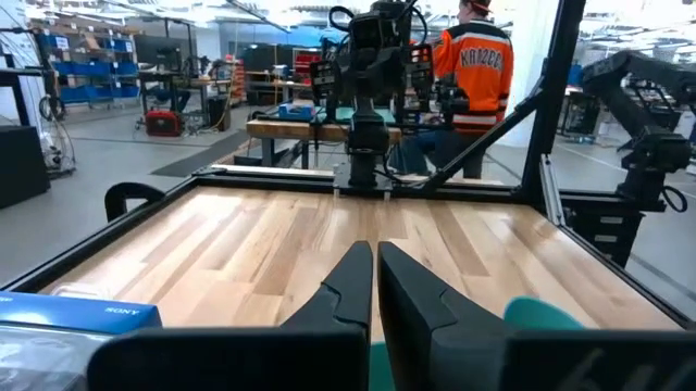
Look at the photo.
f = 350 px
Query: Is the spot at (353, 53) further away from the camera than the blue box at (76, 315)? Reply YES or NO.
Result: YES
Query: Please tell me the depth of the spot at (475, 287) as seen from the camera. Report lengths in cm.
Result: 45.5 centimetres
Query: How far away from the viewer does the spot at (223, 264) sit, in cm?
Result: 47.9 centimetres
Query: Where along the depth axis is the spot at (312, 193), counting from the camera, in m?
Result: 0.773 metres
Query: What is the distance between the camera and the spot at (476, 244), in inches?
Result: 22.4 inches
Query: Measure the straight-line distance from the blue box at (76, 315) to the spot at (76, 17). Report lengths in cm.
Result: 604.6 centimetres
